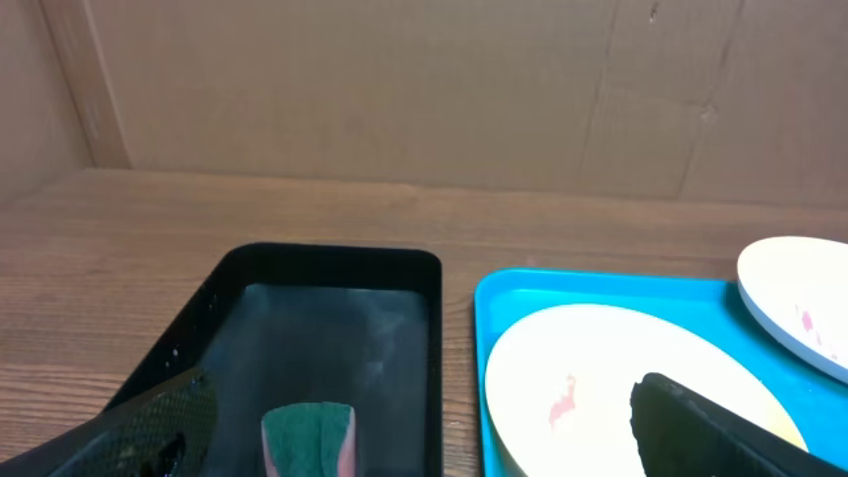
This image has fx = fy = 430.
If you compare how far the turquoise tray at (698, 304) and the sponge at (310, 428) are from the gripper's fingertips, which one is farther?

turquoise tray

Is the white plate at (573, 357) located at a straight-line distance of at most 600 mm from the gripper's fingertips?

yes

